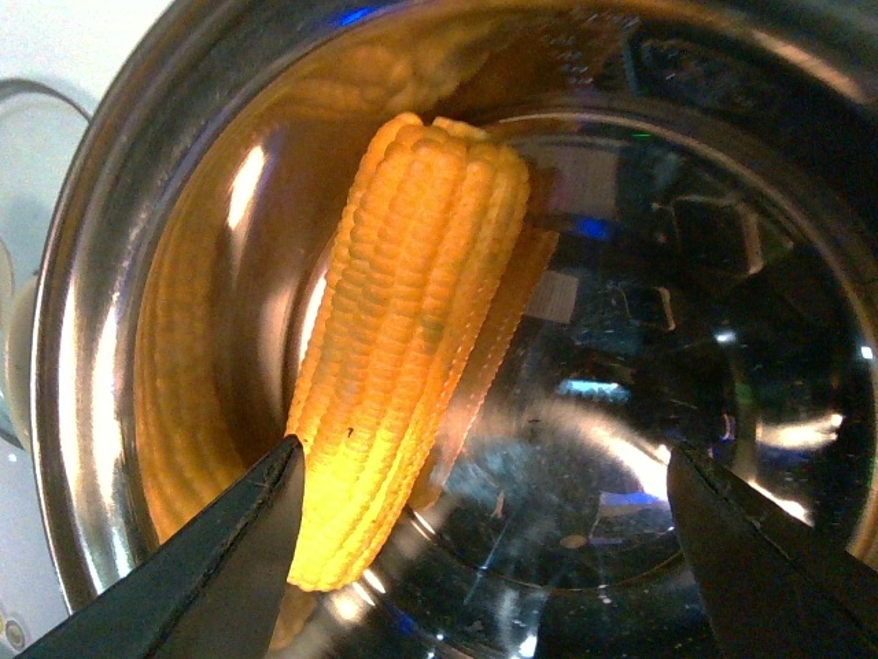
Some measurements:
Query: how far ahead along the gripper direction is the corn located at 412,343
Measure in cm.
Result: 6.1
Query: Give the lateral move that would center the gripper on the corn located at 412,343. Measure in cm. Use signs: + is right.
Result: -1.6
